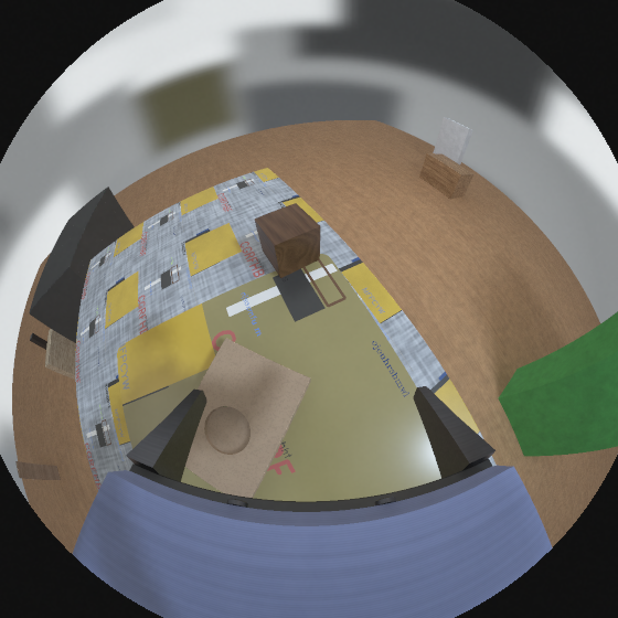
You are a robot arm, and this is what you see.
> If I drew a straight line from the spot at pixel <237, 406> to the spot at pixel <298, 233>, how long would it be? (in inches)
7 inches.
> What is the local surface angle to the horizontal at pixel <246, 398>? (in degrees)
0°.
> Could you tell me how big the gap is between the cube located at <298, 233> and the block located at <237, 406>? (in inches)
4 inches.
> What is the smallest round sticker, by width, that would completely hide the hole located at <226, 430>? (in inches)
2 inches.
